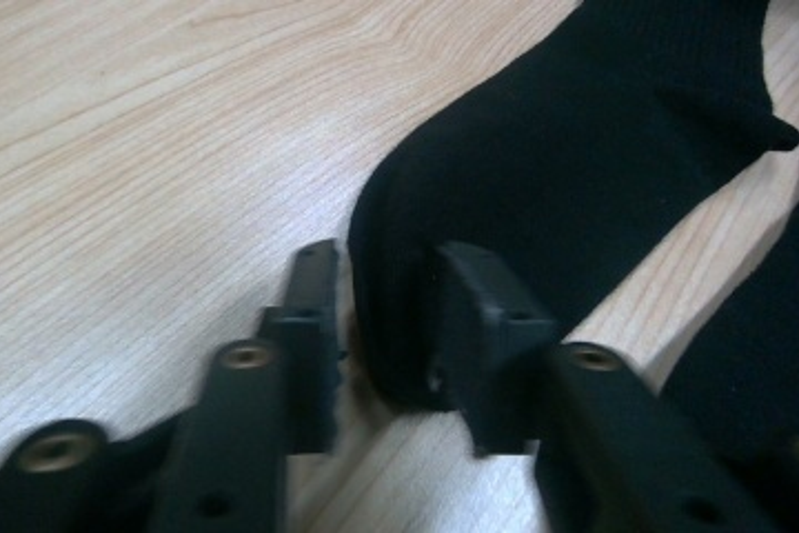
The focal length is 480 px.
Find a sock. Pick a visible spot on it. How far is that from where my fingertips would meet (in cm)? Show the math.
Where the fingertips would meet: pixel (387, 298), depth ≈ 11.4 cm
Sock: pixel (555, 169), depth ≈ 14.5 cm
Forward = object depth - fingertip depth = 14.5 - 11.4 = 3.1 cm
Right of the fingertips ≈ 5.4 cm
Down from the fingertips ≈ -3.7 cm
Straight-line distance = √(forward² + right² + down²) = √(3.1² + 5.4² + (-3.7)²) = 7.2 cm
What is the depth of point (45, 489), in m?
0.051
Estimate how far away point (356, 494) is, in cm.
10.4
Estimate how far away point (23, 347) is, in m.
0.108
